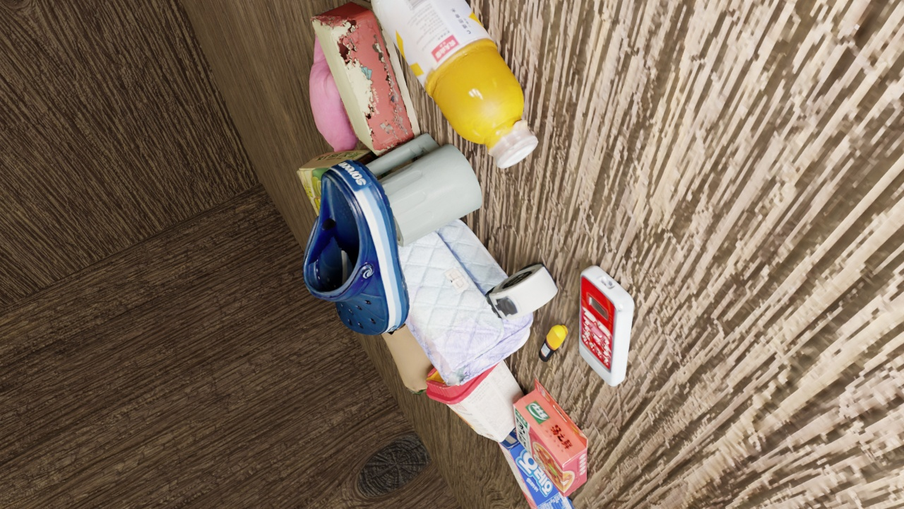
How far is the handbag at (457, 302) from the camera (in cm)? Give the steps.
Endpoints: (417, 240), (496, 364)
Real size ≈ 17.9 cm
Apparent size = √((496 - 417)² + (364 - 240)²) = 147 px
Focal length ≈ 650 px
Depth = focal length × real size / apparent size = 650 × 17.9 / 147 = 79.1 cm
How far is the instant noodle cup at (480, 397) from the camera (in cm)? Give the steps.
Endpoints: (426, 393), (522, 393)
Real size ≈ 14.4 cm
Apparent size = 522 - 426 = 96 px
Depth = focal length × real size / apparent size = 650 × 14.4 / 96 = 97.5 cm
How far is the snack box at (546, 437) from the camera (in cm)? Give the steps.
Endpoints: (519, 398), (585, 481)
Real size ≈ 14.5 cm
Apparent size = √((585 - 519)² + (481 - 398)²) = 106 px
Depth = focal length × real size / apparent size = 650 × 14.5 / 106 = 88.9 cm
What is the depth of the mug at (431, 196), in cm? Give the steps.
Endpoints: (389, 206), (471, 165)
Real size ≈ 10.5 cm
Apparent size = √((471 - 389)² + (206 - 165)²) = 92 px
Depth = focal length × real size / apparent size = 650 × 10.5 / 92 = 74.2 cm
